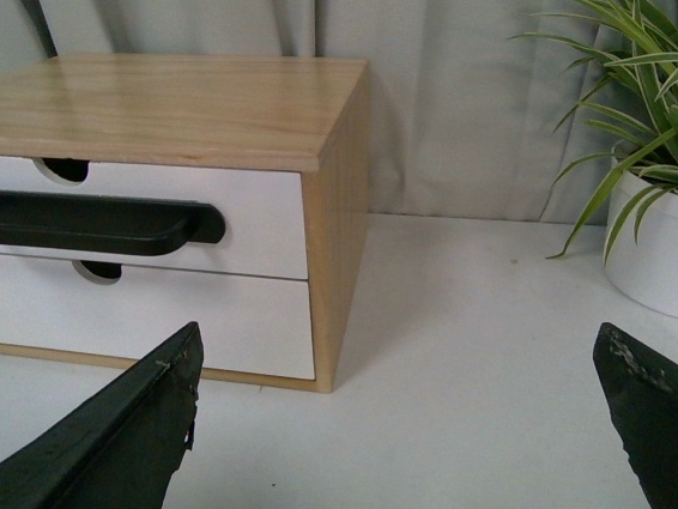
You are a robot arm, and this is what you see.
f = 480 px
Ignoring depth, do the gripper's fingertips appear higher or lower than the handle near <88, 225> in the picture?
Lower
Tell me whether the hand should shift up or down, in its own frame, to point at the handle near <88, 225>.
Down
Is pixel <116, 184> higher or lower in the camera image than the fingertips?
Higher
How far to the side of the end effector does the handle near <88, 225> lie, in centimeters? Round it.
Left by 17 cm
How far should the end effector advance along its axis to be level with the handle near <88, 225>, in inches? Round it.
7 in
